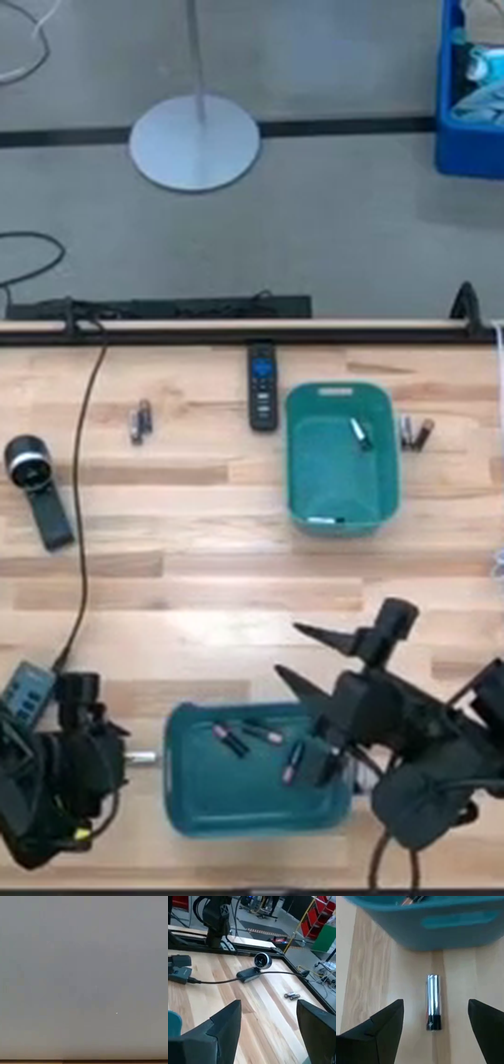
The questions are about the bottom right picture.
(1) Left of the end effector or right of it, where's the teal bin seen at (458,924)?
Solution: right
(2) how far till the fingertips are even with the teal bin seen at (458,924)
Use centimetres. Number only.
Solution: 1
